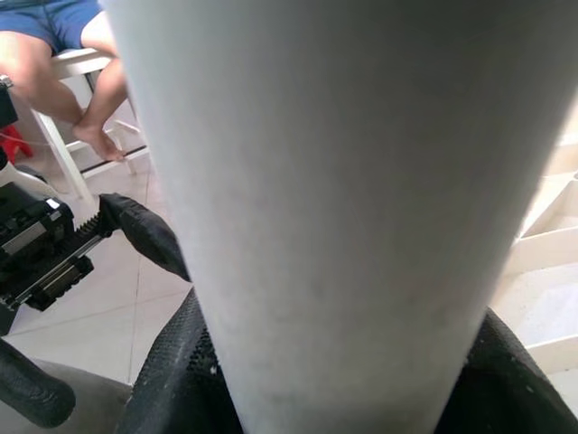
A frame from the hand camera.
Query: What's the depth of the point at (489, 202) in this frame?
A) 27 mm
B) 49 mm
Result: B) 49 mm
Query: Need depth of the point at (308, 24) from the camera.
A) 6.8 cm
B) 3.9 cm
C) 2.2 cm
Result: B) 3.9 cm
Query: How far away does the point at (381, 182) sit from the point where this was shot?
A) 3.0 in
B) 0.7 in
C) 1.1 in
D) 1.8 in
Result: D) 1.8 in
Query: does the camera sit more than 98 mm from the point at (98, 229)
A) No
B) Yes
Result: B) Yes
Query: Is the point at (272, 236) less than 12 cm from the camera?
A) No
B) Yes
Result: B) Yes
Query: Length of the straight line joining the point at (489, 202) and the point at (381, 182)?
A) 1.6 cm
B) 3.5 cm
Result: A) 1.6 cm
